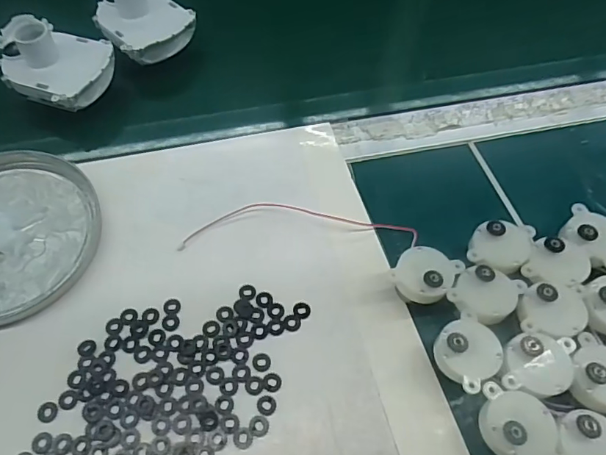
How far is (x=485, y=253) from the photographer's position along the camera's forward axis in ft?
0.959

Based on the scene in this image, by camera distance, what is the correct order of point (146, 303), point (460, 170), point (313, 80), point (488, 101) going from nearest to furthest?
point (146, 303) → point (460, 170) → point (488, 101) → point (313, 80)

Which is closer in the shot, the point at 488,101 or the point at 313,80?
the point at 488,101

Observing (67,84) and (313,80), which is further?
(313,80)

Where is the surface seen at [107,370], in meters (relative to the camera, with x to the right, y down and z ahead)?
(-0.112, 0.082, 0.256)

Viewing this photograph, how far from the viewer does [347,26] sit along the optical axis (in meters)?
1.071

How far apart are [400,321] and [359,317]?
2.5cm

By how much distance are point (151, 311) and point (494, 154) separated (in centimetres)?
27.4

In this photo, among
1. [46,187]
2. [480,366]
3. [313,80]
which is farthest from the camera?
[313,80]

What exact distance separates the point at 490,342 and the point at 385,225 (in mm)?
99

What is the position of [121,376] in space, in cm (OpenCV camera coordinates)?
(-10.4, 8.5, 25.6)

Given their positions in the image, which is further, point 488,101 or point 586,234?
point 488,101

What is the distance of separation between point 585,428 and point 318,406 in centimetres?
12.6

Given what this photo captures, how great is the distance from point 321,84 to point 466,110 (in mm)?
751

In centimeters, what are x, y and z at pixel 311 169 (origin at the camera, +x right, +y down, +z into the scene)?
(0.5, -4.3, 35.0)

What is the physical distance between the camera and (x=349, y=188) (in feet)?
1.122

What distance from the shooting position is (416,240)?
315 mm

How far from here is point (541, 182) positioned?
35.5 centimetres

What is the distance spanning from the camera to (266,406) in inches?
10.06

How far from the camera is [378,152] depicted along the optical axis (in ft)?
1.188

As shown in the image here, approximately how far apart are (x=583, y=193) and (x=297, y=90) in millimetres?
827

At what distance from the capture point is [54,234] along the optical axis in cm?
30.2

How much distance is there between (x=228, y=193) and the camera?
13.06 inches
